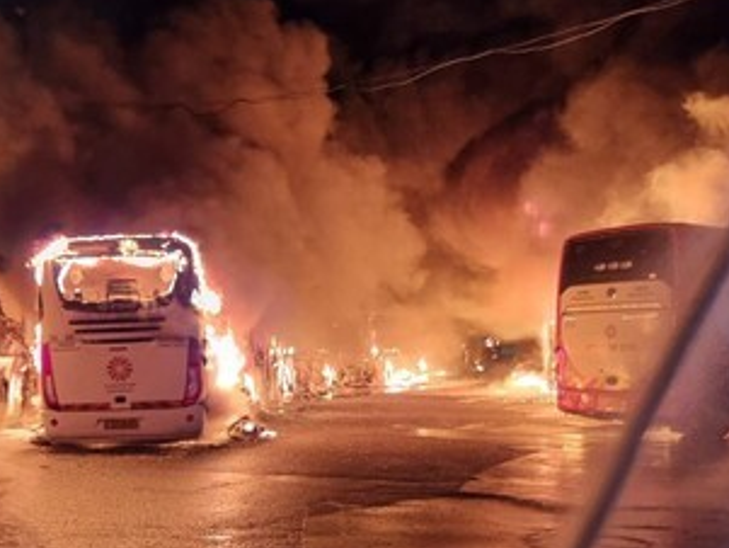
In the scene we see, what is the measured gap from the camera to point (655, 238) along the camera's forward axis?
1627cm

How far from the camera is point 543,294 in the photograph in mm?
35073

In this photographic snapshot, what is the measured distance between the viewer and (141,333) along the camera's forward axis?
12989mm

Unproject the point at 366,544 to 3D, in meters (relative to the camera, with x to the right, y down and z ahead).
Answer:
(0.01, 1.63, 7.24)

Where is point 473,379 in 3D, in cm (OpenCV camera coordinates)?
(569, 556, 6389)

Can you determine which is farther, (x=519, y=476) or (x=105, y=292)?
(x=105, y=292)

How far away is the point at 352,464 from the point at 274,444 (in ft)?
7.91

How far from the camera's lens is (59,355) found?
1299 centimetres

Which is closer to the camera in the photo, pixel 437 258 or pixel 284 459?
pixel 284 459

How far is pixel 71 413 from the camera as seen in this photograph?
13.0 metres

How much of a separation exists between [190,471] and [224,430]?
13.0ft

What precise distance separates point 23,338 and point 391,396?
18.9m

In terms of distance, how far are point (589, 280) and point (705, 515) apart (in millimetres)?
8351

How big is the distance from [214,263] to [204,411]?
406 inches

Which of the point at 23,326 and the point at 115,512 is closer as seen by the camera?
the point at 115,512

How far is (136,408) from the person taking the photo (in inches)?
510

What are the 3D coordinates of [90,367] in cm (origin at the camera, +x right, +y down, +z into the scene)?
(-302, 103, 1299)

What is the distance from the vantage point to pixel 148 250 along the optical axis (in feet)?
44.5

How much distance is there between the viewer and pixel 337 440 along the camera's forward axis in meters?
14.9

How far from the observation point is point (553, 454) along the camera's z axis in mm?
13736

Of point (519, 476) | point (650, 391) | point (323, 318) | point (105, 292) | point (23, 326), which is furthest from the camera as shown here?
point (323, 318)

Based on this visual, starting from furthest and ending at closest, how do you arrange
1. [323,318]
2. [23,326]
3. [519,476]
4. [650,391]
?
[323,318] → [23,326] → [519,476] → [650,391]

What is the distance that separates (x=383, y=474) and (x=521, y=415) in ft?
39.5
